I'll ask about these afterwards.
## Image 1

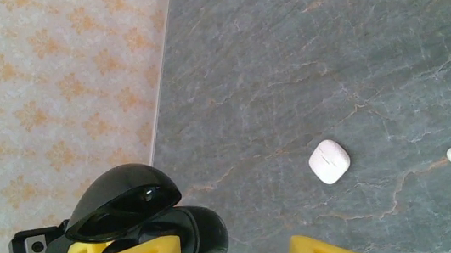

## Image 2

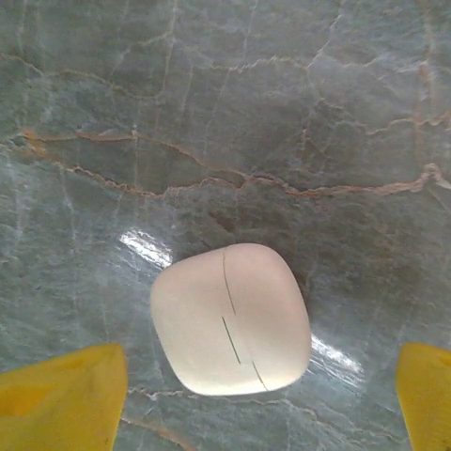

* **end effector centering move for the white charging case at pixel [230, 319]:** Left: 0.8 cm, then up: 0.4 cm.
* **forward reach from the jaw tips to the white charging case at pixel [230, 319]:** 1.1 cm.
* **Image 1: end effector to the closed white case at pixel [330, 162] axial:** 25.9 cm.
